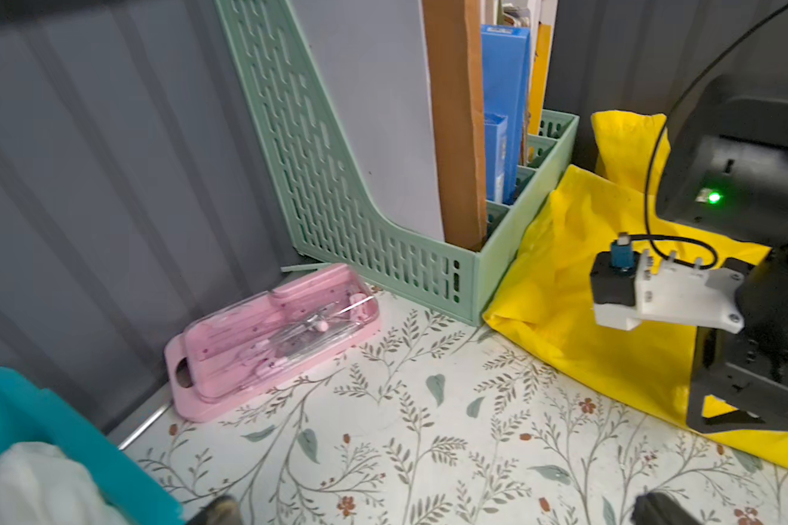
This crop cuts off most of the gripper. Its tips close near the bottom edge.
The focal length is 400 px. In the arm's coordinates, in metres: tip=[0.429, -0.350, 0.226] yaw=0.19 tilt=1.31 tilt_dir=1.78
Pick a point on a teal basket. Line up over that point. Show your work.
Teal basket: at (444, 275)
Where the gripper would land: below the picture
Error right in the picture ≈ -0.002 m
Error up in the picture ≈ 0.258 m
Picture right, in the arm's axes = (cos(yaw), sin(yaw)) = (cos(0.19), sin(0.19)) = (0.982, 0.189)
Picture up, in the arm's axes = (-sin(yaw), cos(yaw)) = (-0.189, 0.982)
Move = error right · picture right + error up · picture up = -0.002 · (0.982, 0.189) + 0.258 · (-0.189, 0.982) = (-0.051, 0.253) m
Goal = tip + move = (0.429, -0.350) + (-0.051, 0.253) = (0.378, -0.097) m
Distance to move = √((-0.051)² + 0.253²) = 0.258 m
Lined up to begin with (within 0.02 m)? 0.258 ≥ 0.02, so no
